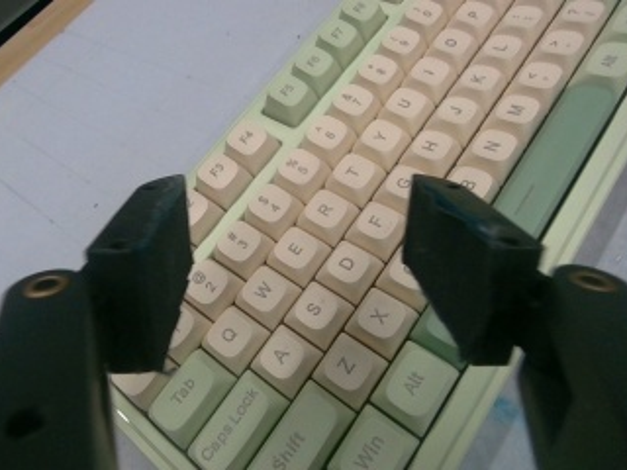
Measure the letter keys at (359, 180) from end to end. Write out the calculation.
Actual size ≈ 1.7 cm
Opposite edges: (335, 167), (374, 189)
Size in the image = √((374 - 335)² + (189 - 167)²) = 45 px
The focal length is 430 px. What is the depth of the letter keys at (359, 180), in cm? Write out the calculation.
Depth = focal length · actual size / size in the image = 430 · 1.7 / 45 = 16.2 cm
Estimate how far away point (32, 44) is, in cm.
36.8
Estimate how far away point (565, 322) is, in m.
0.068
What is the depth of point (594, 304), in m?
0.069
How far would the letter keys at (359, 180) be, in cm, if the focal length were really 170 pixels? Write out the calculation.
Depth = focal length · actual size / size in the image = 170 · 1.7 / 45 = 6.4 cm
